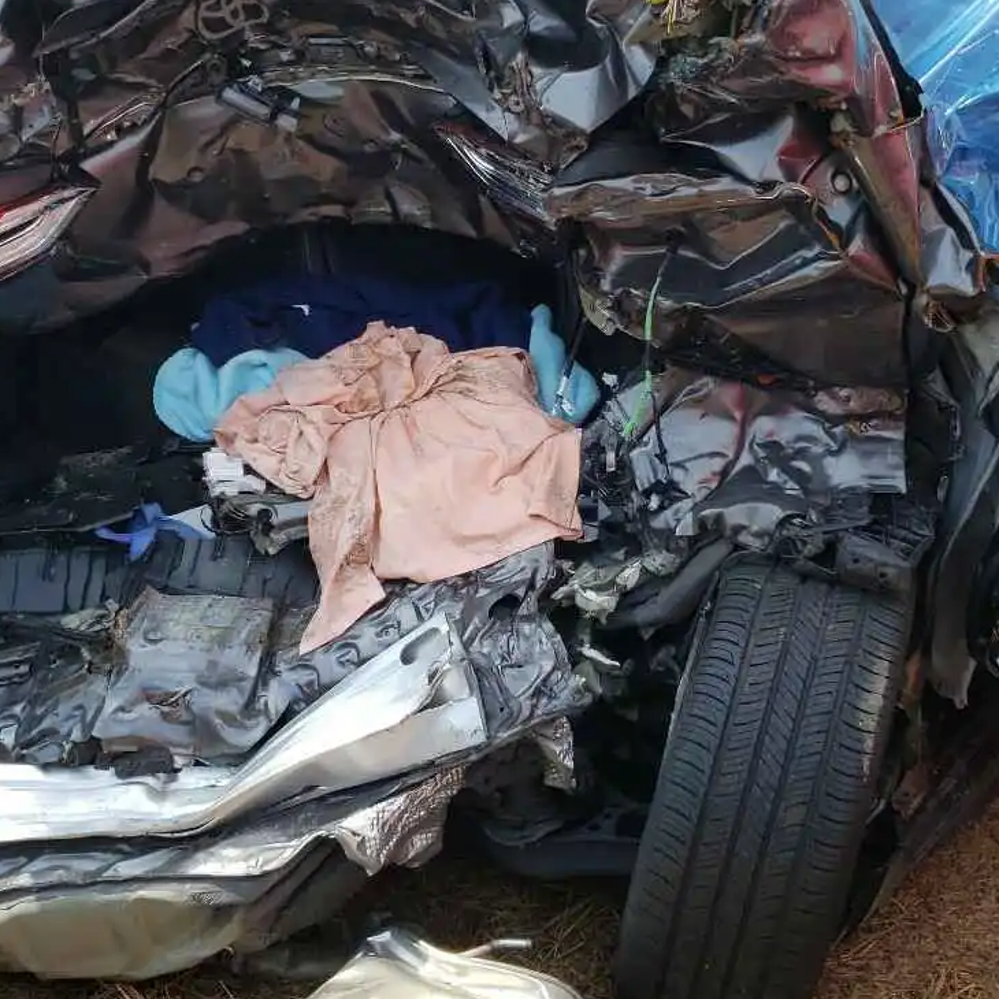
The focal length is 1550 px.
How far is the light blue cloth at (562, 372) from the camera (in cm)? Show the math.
Endpoints: (530, 312), (596, 408)
Physical size ≈ 23.0 cm
Apparent size = √((596 − 530)² + (408 − 312)²) = 116 px
Depth = focal length × physical size / apparent size = 1550 × 23.0 / 116 = 307.3 cm
